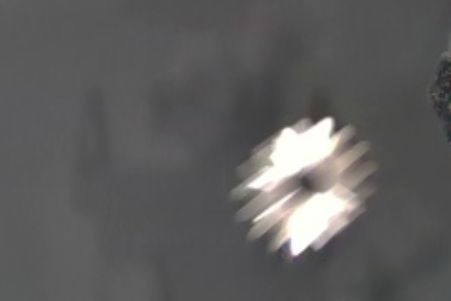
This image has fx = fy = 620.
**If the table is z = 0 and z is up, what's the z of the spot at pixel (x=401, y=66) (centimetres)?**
0.0

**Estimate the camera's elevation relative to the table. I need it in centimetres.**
30.4

